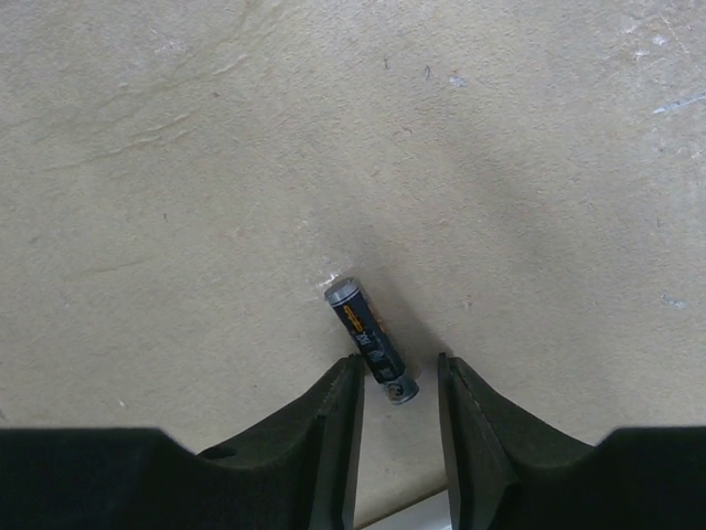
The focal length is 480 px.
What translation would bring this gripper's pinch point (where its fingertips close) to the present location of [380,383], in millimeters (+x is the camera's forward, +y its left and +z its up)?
(2, 6, -9)

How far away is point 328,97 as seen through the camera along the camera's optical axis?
132 mm

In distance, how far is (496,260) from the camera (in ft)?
0.451

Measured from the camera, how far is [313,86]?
13.2 centimetres

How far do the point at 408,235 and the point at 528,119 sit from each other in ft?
0.151

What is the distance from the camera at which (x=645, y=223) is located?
0.416 feet

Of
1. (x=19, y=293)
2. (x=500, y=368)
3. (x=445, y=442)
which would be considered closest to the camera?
(x=445, y=442)

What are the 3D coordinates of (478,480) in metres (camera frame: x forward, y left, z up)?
(0.069, -0.019, -0.032)

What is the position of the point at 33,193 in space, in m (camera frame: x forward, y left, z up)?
(0.156, 0.096, 0.022)

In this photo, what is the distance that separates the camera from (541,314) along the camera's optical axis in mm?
140

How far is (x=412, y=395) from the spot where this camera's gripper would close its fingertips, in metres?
0.015

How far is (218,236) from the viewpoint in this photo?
0.492ft

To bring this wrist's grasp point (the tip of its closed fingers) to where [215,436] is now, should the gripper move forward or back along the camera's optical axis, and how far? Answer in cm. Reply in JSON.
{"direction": "forward", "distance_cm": 2.6}

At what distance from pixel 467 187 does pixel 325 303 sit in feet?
0.182

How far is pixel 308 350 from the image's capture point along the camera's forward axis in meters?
0.157

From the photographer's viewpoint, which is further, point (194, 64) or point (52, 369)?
point (52, 369)

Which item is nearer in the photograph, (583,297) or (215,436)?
(583,297)

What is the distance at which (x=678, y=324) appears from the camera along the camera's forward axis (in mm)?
133

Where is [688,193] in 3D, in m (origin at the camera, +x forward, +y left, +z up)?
(0.122, -0.093, 0.020)

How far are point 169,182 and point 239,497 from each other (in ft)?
0.389

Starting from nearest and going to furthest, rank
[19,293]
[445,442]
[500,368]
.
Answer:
[445,442] < [500,368] < [19,293]

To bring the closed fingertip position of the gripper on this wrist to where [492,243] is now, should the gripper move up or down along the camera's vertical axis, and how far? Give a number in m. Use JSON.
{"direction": "up", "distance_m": 0.034}

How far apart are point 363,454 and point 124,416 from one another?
3.38 inches

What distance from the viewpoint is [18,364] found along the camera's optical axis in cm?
17.8

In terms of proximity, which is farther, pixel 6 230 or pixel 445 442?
pixel 6 230

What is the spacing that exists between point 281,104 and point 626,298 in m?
0.114
